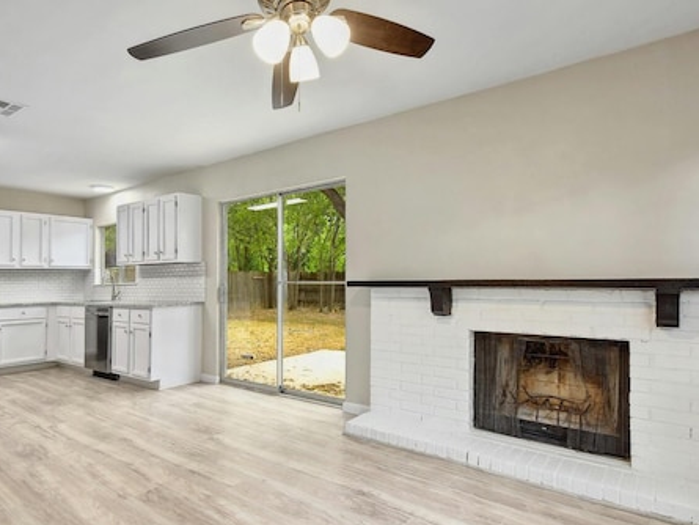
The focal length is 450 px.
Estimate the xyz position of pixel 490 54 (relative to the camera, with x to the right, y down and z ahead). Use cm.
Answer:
(89, -131, 288)

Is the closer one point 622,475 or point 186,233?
point 622,475

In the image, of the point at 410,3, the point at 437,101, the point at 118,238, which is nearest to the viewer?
the point at 410,3

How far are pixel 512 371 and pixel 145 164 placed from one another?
4.62 metres

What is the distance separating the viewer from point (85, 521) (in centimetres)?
222

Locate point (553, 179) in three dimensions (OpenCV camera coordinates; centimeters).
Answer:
(137, -55, 307)

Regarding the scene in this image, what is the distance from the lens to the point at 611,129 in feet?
9.45

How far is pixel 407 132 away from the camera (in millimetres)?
3797

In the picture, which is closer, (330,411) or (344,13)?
(344,13)

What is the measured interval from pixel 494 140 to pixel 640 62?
0.94 m

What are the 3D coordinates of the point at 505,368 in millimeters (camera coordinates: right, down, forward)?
(1097, 754, 3182)

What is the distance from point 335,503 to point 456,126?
2.77 meters

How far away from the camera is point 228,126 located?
4.10m

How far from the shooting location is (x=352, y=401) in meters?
4.03

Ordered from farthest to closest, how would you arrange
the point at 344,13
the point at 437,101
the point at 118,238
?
the point at 118,238
the point at 437,101
the point at 344,13

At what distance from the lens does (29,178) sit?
19.3 ft

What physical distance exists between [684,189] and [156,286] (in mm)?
5771

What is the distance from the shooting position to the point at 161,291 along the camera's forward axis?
5.99 m

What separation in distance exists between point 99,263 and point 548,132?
6.88m

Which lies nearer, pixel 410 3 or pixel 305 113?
pixel 410 3

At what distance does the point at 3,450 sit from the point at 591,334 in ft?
13.4

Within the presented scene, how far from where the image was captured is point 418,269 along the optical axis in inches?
145

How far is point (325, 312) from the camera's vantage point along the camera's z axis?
4.50 m
